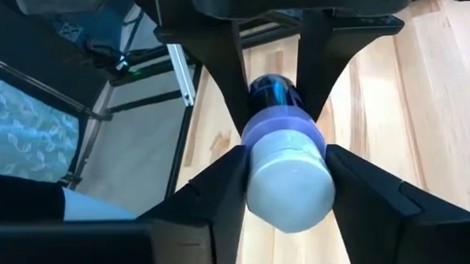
### The white cap seen at (291, 187): how wide? Say it as you would aloud.
one inch

